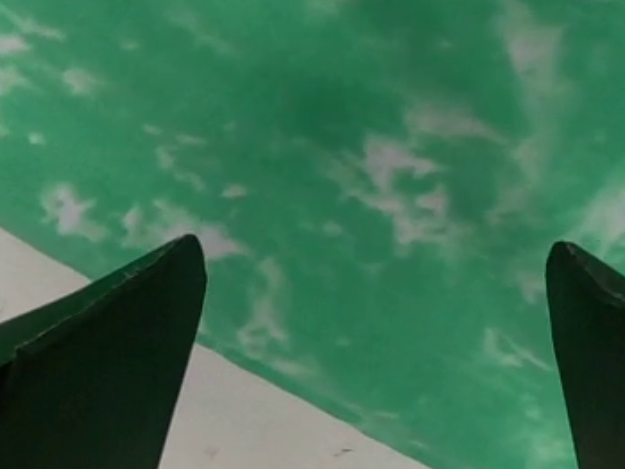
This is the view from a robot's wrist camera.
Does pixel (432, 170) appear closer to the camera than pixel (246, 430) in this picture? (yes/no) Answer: Yes.
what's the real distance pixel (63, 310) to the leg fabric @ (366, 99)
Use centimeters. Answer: 10.8 centimeters.
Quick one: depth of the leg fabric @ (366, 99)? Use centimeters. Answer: 19.0 centimeters.
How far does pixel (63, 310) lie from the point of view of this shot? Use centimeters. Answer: 10.8 centimeters.
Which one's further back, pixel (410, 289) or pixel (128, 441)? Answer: Pixel (410, 289).
